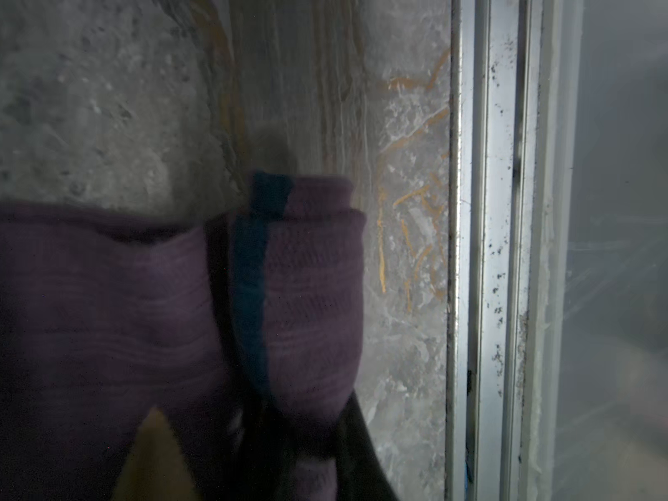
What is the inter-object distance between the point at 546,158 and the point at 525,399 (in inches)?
5.11

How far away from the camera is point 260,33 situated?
82 millimetres

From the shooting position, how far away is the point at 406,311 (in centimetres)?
12.8

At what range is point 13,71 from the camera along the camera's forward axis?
5.8 centimetres

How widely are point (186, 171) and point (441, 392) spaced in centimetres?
14.7

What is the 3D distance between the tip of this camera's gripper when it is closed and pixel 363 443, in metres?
0.032

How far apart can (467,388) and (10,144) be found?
197mm

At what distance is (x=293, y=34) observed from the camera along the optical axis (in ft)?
0.284

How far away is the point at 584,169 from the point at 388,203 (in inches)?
5.39

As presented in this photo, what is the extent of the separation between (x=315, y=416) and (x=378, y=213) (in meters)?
0.070

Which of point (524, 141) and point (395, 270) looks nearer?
point (395, 270)

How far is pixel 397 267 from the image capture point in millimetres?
122

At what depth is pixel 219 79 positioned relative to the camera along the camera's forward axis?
79mm

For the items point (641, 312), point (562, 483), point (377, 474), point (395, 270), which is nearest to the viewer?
point (377, 474)

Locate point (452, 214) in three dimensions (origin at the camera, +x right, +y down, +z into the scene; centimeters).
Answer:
(5.5, -1.6, 13.4)

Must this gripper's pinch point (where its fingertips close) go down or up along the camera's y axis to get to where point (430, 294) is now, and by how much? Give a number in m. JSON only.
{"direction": "up", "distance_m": 0.028}

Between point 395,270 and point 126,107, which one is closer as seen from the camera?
point 126,107

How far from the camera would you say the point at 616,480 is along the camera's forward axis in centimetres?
25.9

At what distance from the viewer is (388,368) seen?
12.8cm

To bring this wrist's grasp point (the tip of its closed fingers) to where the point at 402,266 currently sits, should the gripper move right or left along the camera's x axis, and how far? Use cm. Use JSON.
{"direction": "right", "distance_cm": 3.6}

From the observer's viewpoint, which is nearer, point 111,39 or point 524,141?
point 111,39

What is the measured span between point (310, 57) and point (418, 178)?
61 mm

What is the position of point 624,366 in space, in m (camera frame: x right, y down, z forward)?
(0.222, 0.083, 0.235)

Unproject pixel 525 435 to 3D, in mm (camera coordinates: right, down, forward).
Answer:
(114, 104, 183)

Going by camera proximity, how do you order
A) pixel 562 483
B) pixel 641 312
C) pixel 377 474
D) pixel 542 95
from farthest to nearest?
1. pixel 641 312
2. pixel 562 483
3. pixel 542 95
4. pixel 377 474

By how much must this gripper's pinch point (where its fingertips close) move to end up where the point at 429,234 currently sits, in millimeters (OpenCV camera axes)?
(49, -53, 31)

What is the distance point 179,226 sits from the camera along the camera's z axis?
0.080m
